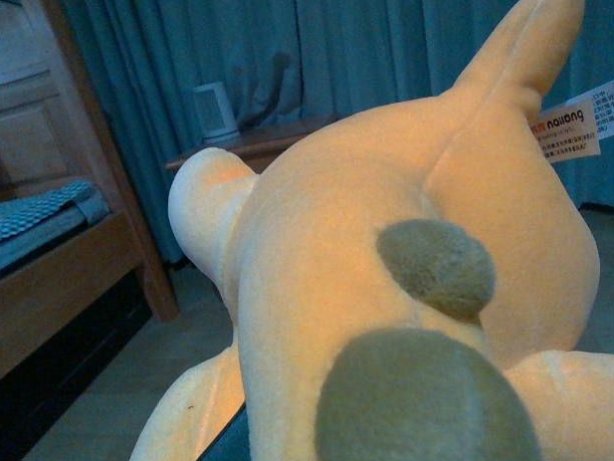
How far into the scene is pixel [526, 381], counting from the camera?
around 4.0 inches

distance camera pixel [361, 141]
around 4.5 inches

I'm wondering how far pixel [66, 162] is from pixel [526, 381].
around 50.8 inches

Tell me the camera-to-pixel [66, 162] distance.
around 44.4 inches

